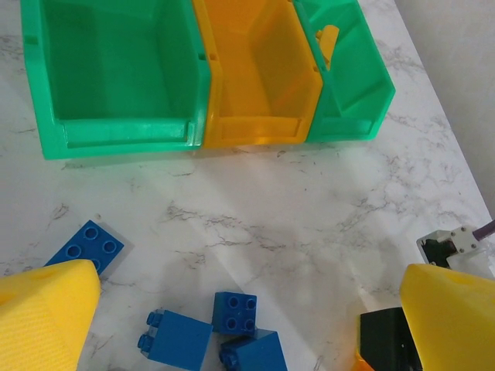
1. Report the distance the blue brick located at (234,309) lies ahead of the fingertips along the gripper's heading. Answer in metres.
I'd say 0.094 m.
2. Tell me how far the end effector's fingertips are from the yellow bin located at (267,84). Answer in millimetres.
My estimate: 303 mm.
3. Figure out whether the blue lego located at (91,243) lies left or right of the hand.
Going by the photo, left.
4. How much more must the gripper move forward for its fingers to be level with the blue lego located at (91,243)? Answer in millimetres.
I'd say 95 mm.
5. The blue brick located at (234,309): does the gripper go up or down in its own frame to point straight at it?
The gripper should go down.
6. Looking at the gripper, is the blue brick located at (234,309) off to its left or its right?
Confirmed: left.
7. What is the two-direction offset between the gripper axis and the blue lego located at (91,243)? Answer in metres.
Go 0.113 m left and 0.070 m down.
